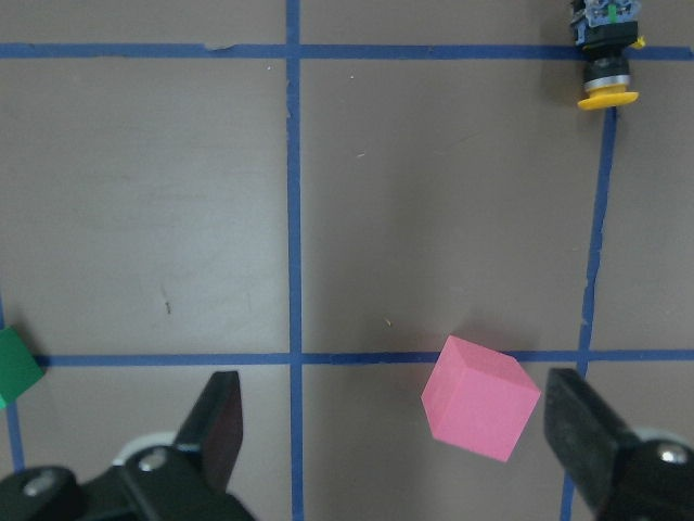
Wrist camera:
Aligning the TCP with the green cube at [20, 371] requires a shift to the left.
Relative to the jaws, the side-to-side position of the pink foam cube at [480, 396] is 7 centimeters to the right.
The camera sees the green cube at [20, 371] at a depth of 39 centimeters.
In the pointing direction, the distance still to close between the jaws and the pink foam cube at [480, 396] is 19 centimeters.
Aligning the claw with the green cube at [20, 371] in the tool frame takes 28 centimeters to the left and 10 centimeters down.
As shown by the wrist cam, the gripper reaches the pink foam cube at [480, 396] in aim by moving down.
